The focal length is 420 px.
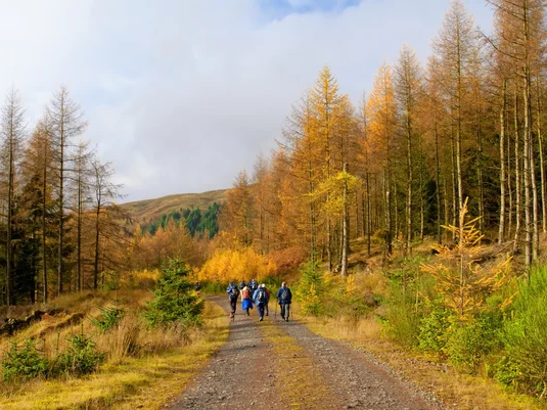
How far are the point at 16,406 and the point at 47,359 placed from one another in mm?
2271

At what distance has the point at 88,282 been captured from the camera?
3611 cm

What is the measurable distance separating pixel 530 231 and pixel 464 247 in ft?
13.0

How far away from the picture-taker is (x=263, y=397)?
6010 millimetres

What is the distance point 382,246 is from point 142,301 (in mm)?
16258

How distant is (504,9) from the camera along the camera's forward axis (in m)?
11.4

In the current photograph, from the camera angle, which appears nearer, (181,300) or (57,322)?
(181,300)

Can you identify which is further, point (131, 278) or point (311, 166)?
point (131, 278)

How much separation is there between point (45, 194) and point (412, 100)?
849 inches

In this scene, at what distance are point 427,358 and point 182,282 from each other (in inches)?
323

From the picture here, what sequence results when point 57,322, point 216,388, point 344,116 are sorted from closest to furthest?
point 216,388 < point 57,322 < point 344,116

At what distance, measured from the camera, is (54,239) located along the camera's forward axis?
95.1 feet

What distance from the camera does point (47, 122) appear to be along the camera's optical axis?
2425 centimetres

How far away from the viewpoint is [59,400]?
580 cm

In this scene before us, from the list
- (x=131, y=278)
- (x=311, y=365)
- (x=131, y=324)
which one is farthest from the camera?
(x=131, y=278)

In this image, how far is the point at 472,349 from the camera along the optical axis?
23.8ft

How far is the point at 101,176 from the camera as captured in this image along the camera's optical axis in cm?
2697

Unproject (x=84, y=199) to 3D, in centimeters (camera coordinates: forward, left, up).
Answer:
(2659, 1195, 32)

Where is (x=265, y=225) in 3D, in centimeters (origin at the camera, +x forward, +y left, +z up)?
(4424, 85, -214)

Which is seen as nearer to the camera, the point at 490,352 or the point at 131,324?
the point at 490,352

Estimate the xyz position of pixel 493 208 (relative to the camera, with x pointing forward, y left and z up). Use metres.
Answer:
(31.44, -16.20, -0.23)

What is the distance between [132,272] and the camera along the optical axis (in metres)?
37.8

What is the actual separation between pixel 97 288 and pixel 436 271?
2429 cm
